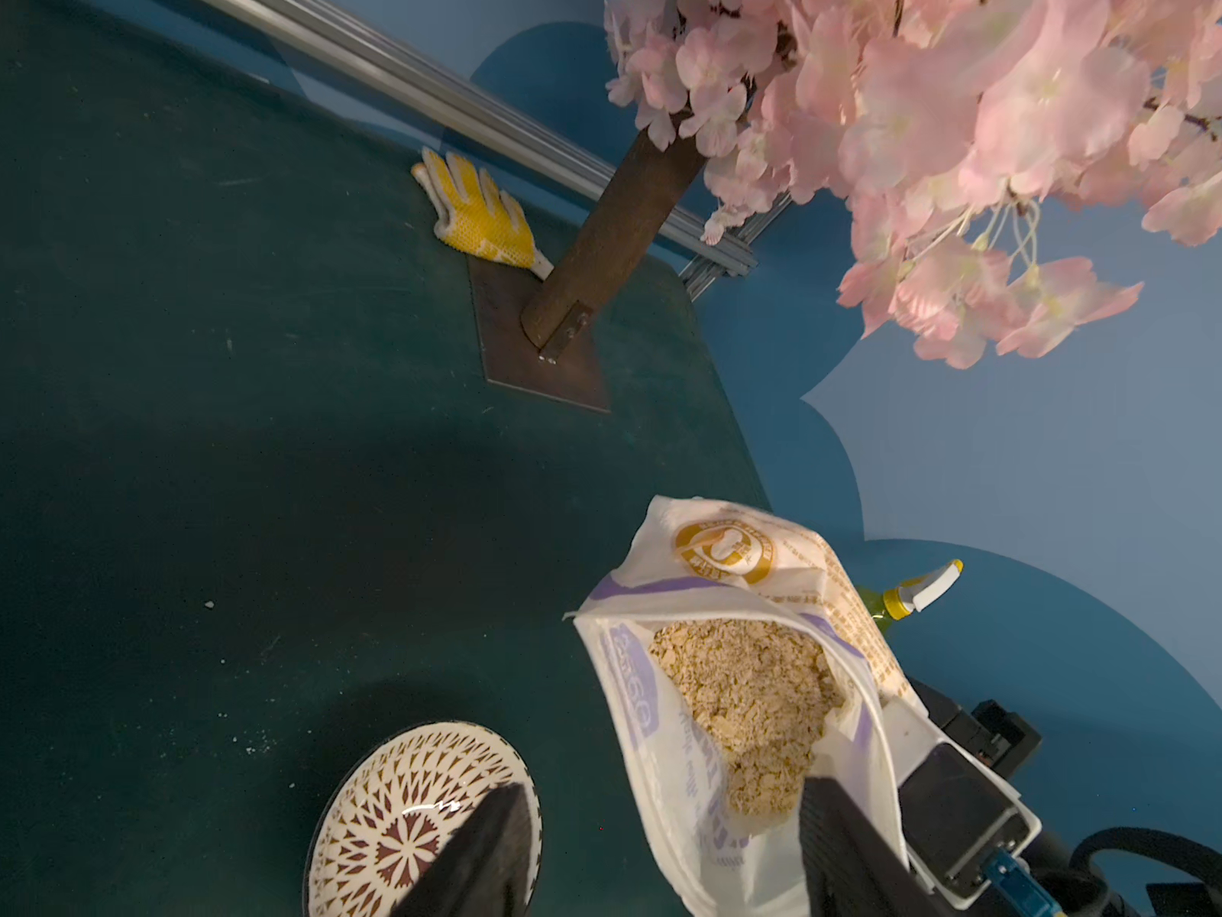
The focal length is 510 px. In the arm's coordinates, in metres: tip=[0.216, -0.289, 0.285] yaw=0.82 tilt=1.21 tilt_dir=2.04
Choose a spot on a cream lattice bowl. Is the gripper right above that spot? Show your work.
Cream lattice bowl: pixel (409, 794)
Where the gripper would land: (329, 838)
Error right in the image ~ 0.040 m
Error up in the image ~ 0.022 m
Image right, in the arm's axes = (cos(yaw), sin(yaw)) = (cos(0.82), sin(0.82)) = (0.682, 0.731)
Image up, in the arm's axes = (-sin(yaw), cos(yaw)) = (-0.731, 0.682)
Move = error right * image right + error up * image up = 0.040 * (0.682, 0.731) + 0.022 * (-0.731, 0.682) = (0.011, 0.044) m
Target = tip + move = (0.216, -0.289) + (0.011, 0.044) = (0.227, -0.245) m
Distance to move = sqrt(0.011**2 + 0.044**2) = 0.045 m
Lined up (within 0.02 m)? 0.045 >= 0.02, so no
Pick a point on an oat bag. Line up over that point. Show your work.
Oat bag: pixel (714, 562)
Where the gripper would land: (329, 838)
Error right in the image ~ 0.051 m
Error up in the image ~ 0.073 m
Image right, in the arm's axes = (cos(yaw), sin(yaw)) = (cos(0.82), sin(0.82)) = (0.682, 0.731)
Image up, in the arm's axes = (-sin(yaw), cos(yaw)) = (-0.731, 0.682)
Move = error right * image right + error up * image up = 0.051 * (0.682, 0.731) + 0.073 * (-0.731, 0.682) = (-0.019, 0.087) m
Target = tip + move = (0.216, -0.289) + (-0.019, 0.087) = (0.197, -0.202) m
Distance to move = sqrt((-0.019)**2 + 0.087**2) = 0.089 m
Lined up before the move (within 0.02 m)? 0.089 >= 0.02, so no
